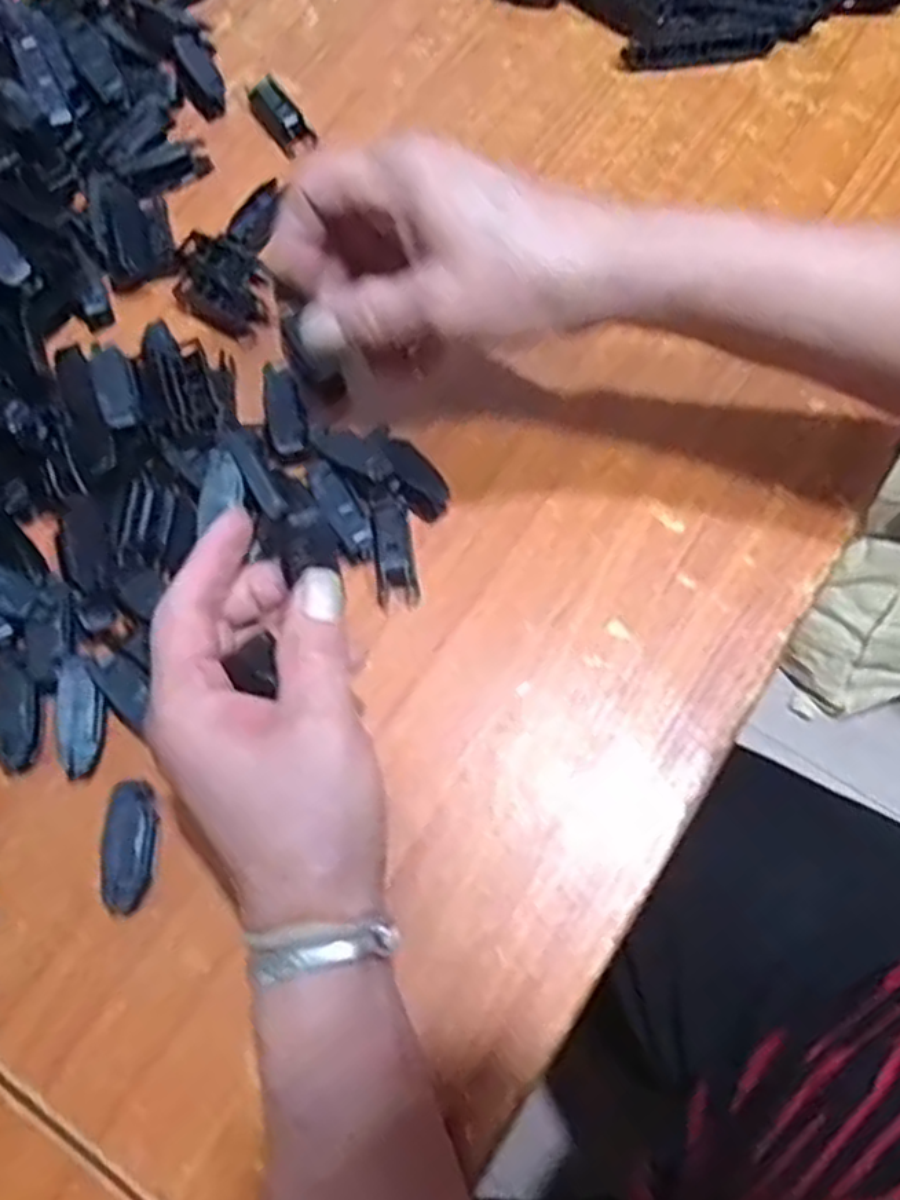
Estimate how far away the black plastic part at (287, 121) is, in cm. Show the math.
Edge pixels: (257, 82), (311, 150)
True size: about 4.6 cm
Size in the image = sqrt((311 - 257)^2 + (150 - 82)^2) = 87 px
Focal length: about 940 px
Distance from the camera = focal length * true size / size in the image = 940 * 4.6 / 87 = 49.7 cm
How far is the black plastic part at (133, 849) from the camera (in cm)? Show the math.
Edge pixels: (136, 780), (121, 917)
True size: about 5.4 cm
Size in the image = sqrt((136 - 121)^2 + (917 - 780)^2) = 138 px
Distance from the camera = focal length * true size / size in the image = 940 * 5.4 / 138 = 36.8 cm
